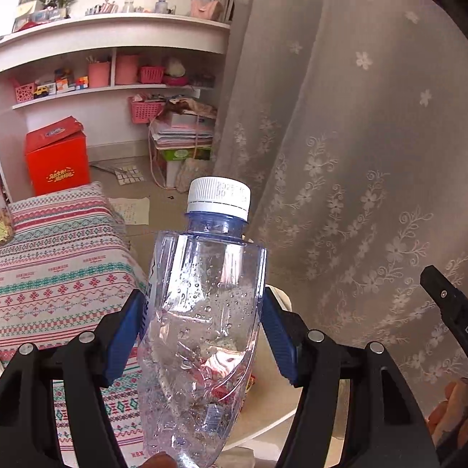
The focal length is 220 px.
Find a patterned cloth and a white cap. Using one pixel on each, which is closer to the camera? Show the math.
Patterned cloth: pixel (66, 270), depth ≈ 32.6 cm
White cap: pixel (223, 195), depth ≈ 9.9 cm
Comparison: 9.9 < 32.6
Closer: white cap
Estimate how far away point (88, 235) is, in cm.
38.4
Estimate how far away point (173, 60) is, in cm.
73.3
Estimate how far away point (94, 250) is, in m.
0.36
